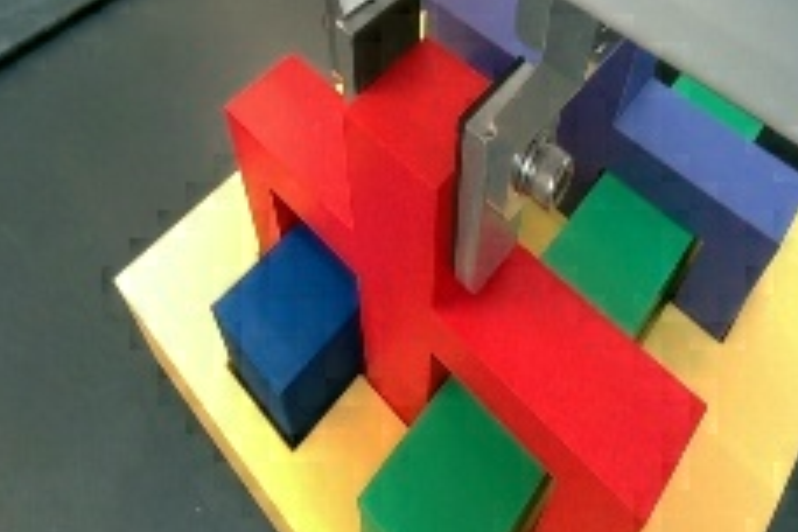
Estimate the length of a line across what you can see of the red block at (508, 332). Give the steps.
True size: about 15.4 cm
Opposite edges: (289, 57), (649, 508)
Size in the image = sqrt((649 - 289)^2 + (508 - 57)^2) = 577 px
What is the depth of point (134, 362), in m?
0.270
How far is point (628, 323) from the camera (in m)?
0.182
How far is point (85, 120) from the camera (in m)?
0.345
